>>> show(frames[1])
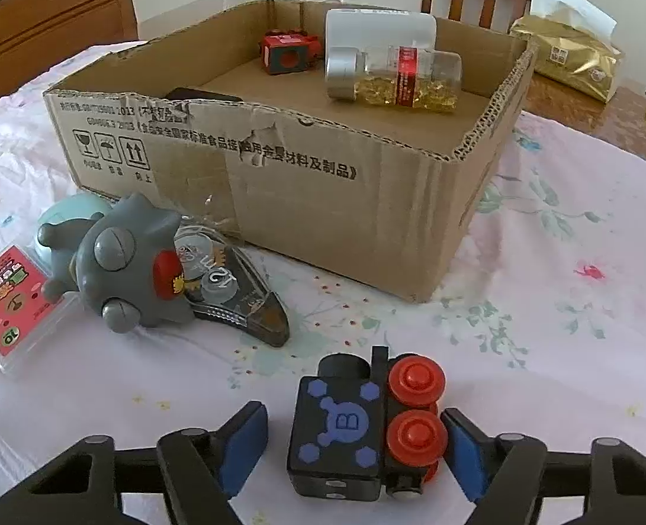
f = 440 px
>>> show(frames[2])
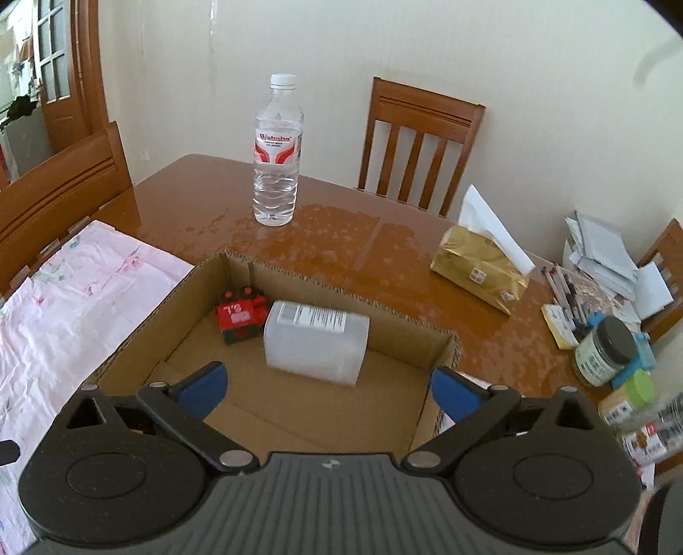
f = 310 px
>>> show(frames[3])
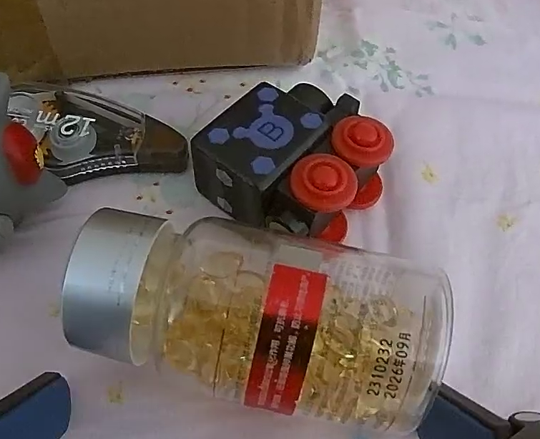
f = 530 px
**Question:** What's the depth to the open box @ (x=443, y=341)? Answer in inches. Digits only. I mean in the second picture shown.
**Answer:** 10.6

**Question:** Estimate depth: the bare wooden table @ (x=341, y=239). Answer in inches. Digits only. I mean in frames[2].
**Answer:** 18.0

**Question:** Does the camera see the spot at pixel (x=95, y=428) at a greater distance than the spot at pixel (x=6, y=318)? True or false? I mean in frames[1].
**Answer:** false

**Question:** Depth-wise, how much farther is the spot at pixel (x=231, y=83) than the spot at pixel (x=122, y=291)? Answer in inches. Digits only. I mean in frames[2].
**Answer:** 29.5

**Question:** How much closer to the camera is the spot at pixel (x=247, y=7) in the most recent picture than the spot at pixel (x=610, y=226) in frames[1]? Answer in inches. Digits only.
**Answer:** 2.7

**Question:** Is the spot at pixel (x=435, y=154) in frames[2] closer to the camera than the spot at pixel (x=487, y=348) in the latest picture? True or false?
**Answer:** false

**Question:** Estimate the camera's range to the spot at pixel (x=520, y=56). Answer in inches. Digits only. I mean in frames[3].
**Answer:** 8.9

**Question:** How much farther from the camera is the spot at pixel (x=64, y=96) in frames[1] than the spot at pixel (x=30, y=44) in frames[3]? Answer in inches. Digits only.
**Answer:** 1.4

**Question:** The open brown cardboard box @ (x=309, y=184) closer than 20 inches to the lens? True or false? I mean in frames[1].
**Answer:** true

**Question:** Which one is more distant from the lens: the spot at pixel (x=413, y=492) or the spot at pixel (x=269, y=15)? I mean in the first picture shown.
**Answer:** spot at pixel (x=269, y=15)

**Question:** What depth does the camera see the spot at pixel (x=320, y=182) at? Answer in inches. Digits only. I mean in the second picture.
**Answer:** 22.2

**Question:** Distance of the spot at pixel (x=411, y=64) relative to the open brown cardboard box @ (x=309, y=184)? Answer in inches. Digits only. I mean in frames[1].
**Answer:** 6.3

